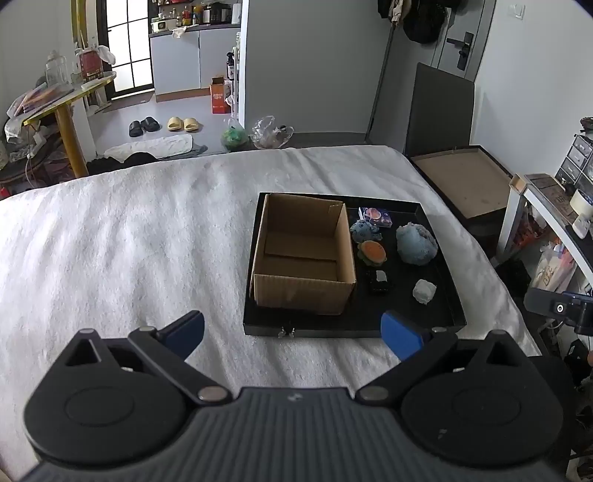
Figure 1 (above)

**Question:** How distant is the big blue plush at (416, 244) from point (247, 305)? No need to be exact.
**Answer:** 338 mm or so.

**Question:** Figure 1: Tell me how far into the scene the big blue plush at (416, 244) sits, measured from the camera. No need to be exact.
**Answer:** About 505 mm.

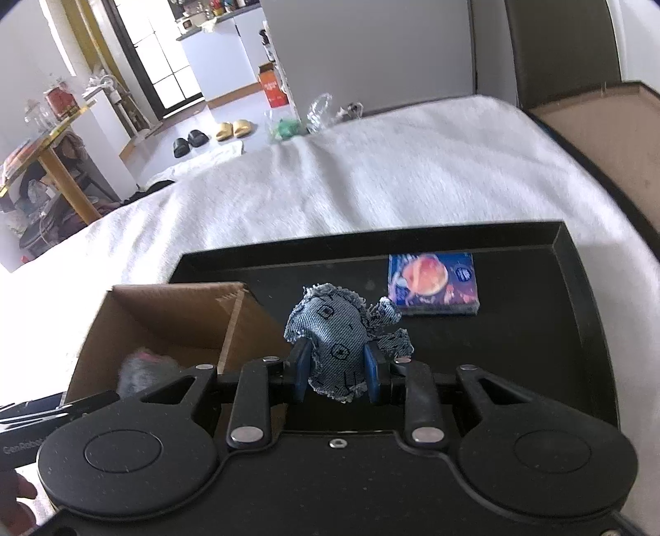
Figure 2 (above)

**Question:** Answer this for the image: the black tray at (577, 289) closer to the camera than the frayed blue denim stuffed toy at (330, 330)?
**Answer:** no

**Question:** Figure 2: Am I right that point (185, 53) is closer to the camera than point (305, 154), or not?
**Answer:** no

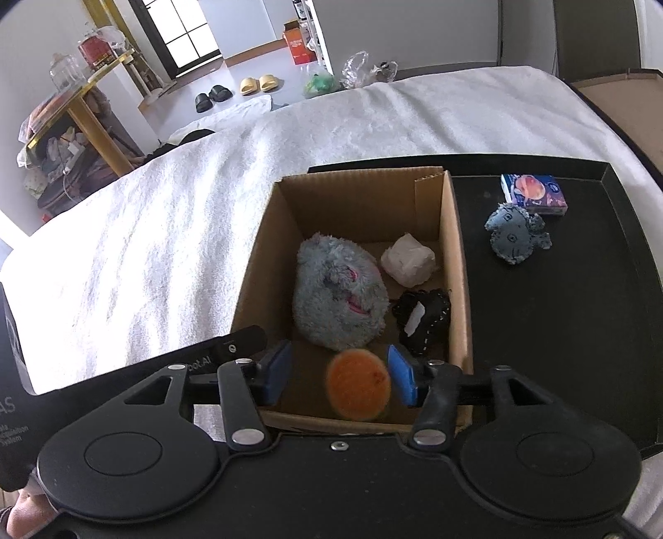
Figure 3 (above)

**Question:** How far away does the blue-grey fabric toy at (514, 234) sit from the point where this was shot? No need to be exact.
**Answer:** Estimated at 263 mm.

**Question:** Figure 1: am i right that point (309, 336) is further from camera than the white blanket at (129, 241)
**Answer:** no

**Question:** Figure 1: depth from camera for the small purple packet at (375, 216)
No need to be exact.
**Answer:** Estimated at 597 mm.

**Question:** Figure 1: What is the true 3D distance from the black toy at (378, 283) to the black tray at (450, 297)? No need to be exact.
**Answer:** 160 mm

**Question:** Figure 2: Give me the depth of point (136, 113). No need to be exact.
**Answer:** Roughly 2221 mm.

